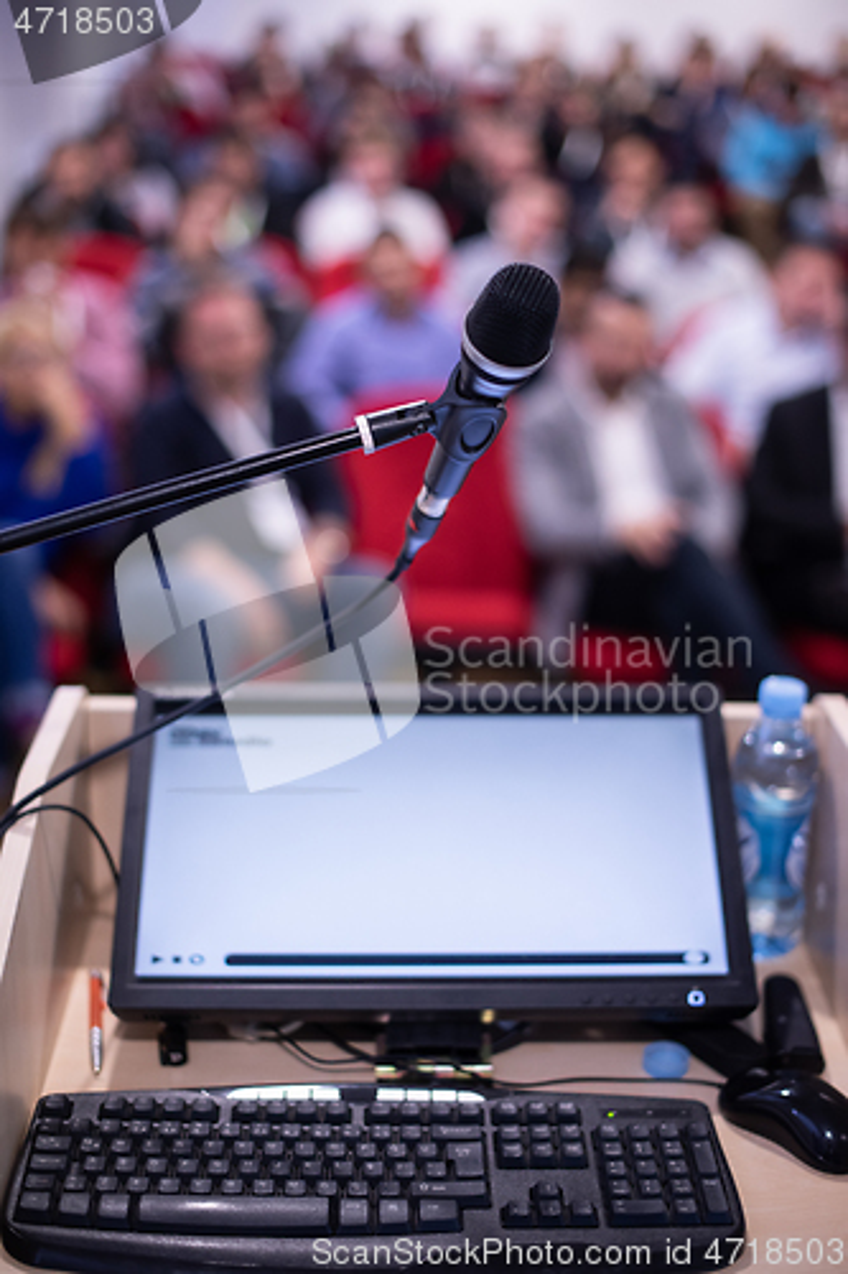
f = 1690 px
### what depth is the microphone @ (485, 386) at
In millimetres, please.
888 millimetres

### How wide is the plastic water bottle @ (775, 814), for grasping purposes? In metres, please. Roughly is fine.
0.05 metres

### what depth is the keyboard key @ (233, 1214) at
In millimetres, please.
1005 millimetres

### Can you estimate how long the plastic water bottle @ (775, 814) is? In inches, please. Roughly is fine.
8 inches

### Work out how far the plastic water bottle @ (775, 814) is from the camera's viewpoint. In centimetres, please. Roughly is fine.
124 centimetres

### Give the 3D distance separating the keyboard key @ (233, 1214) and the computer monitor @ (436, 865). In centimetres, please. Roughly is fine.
27 centimetres

